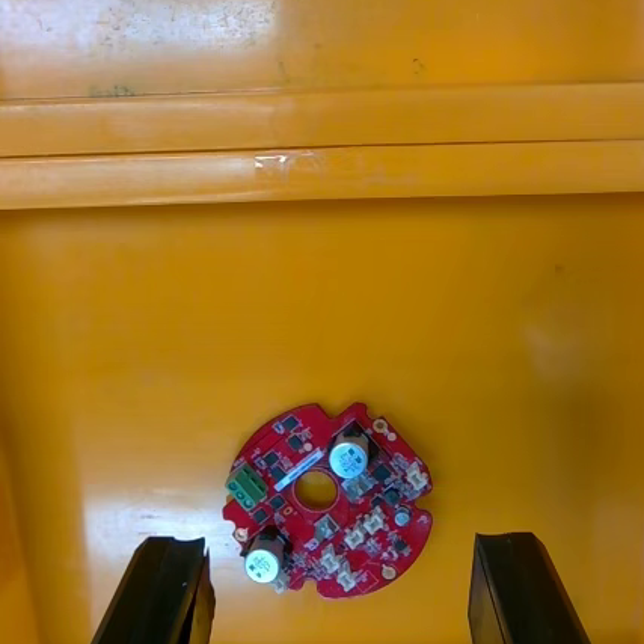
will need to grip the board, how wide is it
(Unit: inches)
3.6 inches

